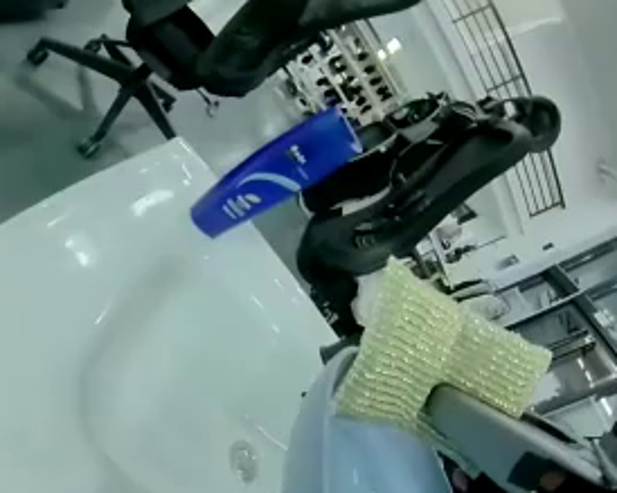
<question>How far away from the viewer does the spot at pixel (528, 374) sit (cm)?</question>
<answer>17.3</answer>
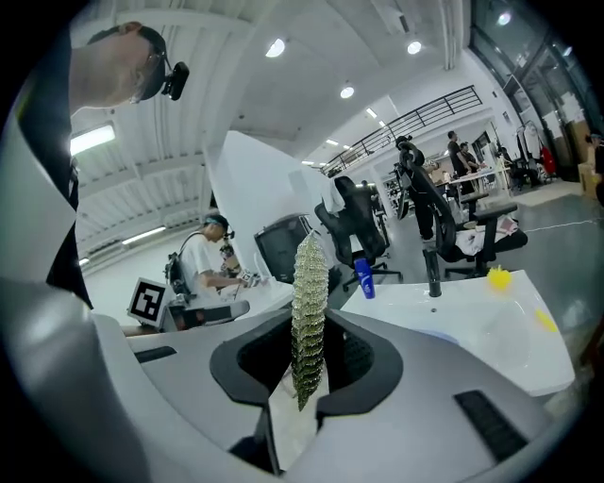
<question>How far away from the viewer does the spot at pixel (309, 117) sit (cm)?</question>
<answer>453.1</answer>
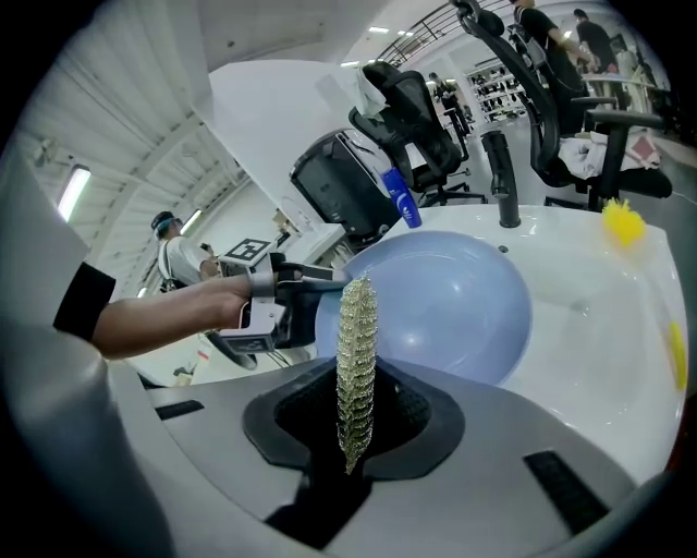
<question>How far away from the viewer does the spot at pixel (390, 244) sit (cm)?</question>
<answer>26.9</answer>
